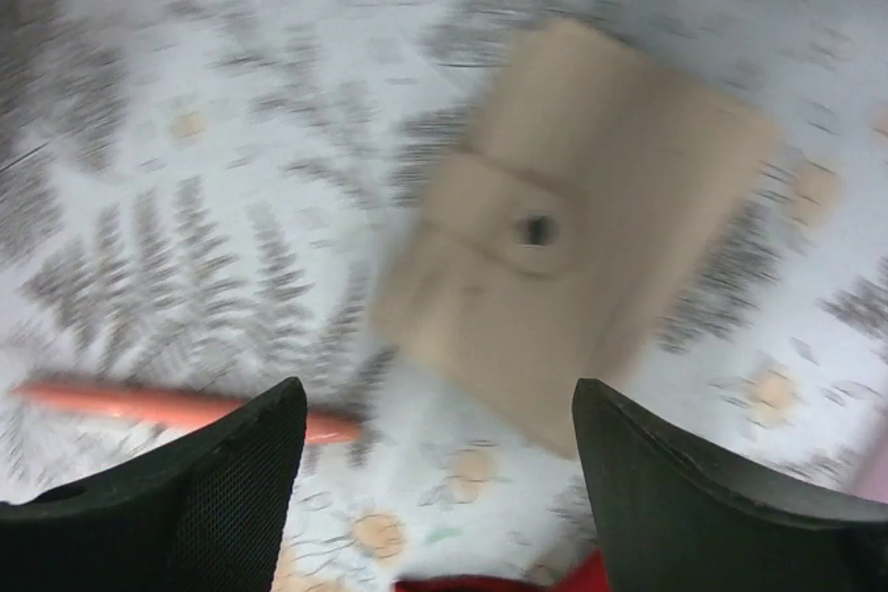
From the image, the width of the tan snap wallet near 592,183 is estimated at 7 centimeters.
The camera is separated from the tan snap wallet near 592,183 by 15 centimeters.
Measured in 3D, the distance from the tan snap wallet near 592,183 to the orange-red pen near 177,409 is 17 centimeters.
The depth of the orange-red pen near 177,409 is 21 centimeters.
